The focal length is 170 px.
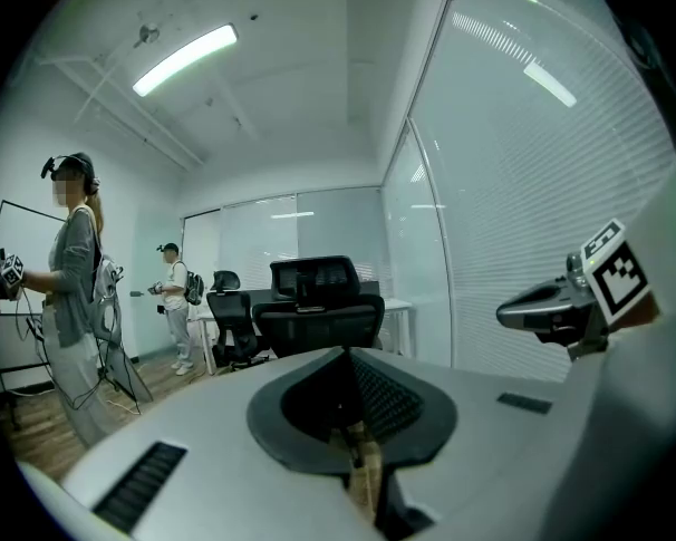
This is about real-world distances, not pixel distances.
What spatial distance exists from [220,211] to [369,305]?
9.639 feet

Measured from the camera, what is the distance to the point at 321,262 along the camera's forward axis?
1.815 feet

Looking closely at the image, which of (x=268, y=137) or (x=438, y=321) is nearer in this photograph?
(x=438, y=321)

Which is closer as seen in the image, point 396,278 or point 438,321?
point 438,321

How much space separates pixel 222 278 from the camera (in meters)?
1.454

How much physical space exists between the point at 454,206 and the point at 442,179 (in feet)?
0.747

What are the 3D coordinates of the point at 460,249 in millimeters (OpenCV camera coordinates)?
(717, -122, 852)

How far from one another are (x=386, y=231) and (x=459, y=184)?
1.507 metres

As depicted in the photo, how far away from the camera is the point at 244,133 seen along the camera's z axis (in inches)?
89.78

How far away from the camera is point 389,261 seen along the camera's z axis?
7.355ft

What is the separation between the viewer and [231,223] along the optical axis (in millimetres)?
2354

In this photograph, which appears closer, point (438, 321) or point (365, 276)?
point (438, 321)

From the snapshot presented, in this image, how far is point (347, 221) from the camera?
2307 mm

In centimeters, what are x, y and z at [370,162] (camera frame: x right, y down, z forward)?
(51.7, -173.6, 237.9)

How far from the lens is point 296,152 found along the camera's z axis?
2.423 metres

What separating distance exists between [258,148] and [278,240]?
1830mm

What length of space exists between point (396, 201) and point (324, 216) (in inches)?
40.41

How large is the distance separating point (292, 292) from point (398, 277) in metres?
1.649

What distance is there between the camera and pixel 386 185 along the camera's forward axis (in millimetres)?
2075

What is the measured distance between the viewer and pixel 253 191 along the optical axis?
2382 millimetres

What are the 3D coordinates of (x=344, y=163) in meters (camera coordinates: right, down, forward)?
(0.087, -1.697, 2.387)
